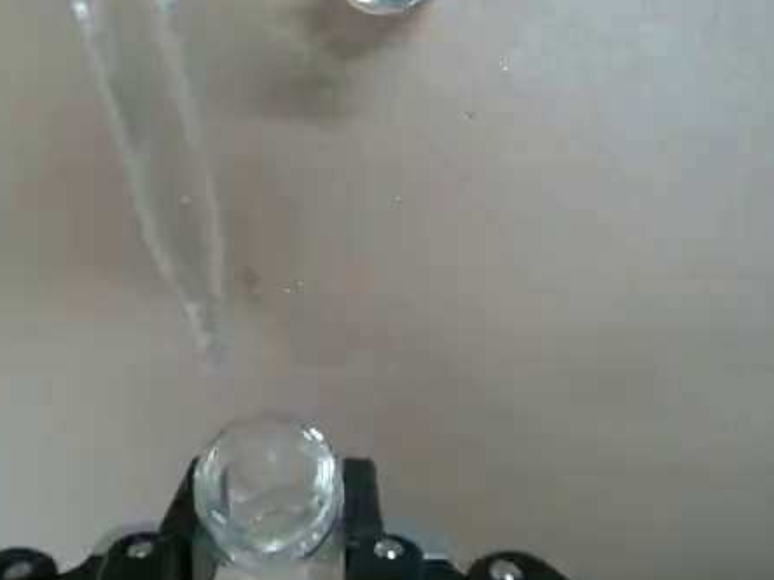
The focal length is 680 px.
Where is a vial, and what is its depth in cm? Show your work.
Pixel: (268, 491)
Edge pixels: (193, 502), (343, 483)
Apparent size = √((343 - 193)² + (502 - 483)²) = 151 px
Actual size ≈ 2.8 cm
Depth = focal length × actual size / apparent size = 680 × 2.8 / 151 = 12.6 cm
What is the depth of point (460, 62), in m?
0.342
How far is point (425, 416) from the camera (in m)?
0.302
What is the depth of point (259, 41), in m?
0.357
